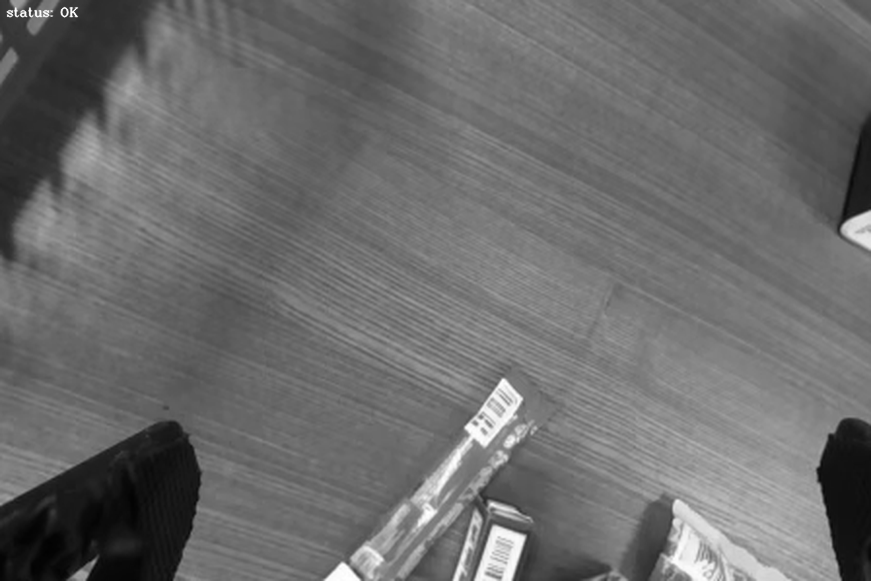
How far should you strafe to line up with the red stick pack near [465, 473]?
left by 0.023m
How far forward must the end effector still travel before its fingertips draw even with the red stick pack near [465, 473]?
0.162m
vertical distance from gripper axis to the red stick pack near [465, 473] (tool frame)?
down by 0.177m
